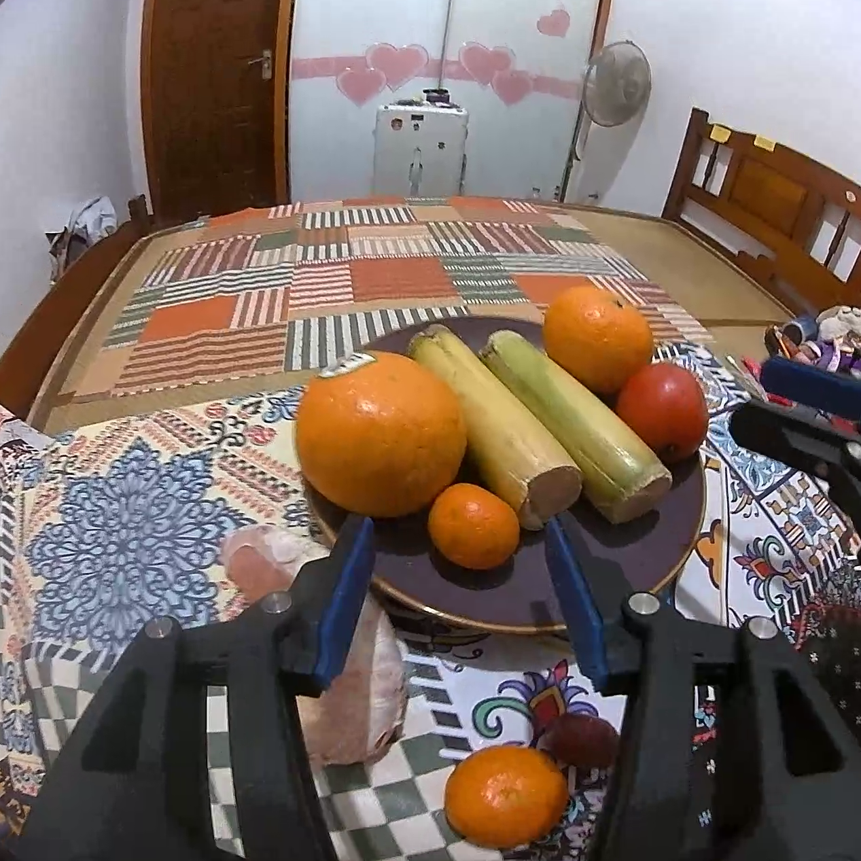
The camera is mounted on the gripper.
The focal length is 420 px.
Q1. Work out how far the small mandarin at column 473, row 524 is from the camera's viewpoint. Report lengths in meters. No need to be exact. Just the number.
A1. 0.14

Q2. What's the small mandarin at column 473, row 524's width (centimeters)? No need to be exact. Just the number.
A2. 3

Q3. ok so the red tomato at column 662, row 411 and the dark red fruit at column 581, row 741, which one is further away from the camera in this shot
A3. red tomato

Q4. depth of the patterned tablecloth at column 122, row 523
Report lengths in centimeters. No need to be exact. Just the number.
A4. 15

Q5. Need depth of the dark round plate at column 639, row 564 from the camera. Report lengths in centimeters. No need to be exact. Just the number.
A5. 15

